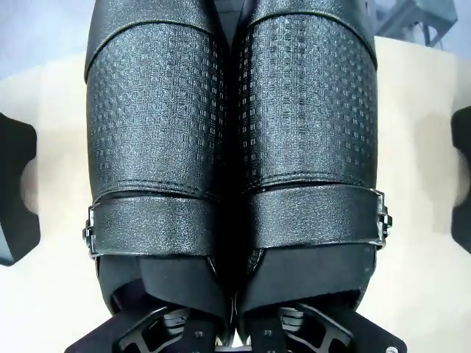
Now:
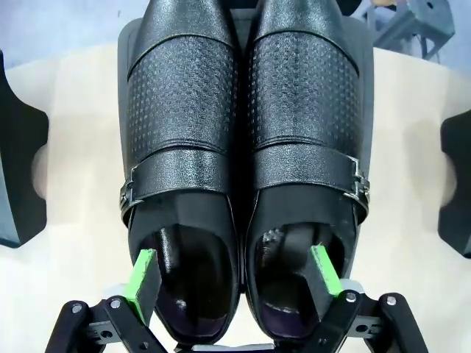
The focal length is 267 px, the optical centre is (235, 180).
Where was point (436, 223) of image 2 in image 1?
[449, 225]
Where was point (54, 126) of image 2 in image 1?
[42, 139]
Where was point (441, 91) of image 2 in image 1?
[449, 81]
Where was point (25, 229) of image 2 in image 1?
[17, 247]
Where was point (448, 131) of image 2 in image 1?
[459, 124]
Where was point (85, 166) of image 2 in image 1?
[74, 179]
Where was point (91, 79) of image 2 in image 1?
[76, 87]
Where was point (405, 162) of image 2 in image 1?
[414, 161]
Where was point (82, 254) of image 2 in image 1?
[76, 269]
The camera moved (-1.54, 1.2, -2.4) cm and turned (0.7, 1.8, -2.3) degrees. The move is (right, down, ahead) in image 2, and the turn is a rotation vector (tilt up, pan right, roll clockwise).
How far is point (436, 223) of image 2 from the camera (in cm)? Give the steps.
Same point in image 1: (449, 225)
Lens distortion: too large to triangulate
Estimated depth ≈ 29.9 cm
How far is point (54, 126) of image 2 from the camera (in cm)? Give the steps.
Same point in image 1: (42, 139)
Lens distortion: too large to triangulate
Estimated depth ≈ 30.9 cm
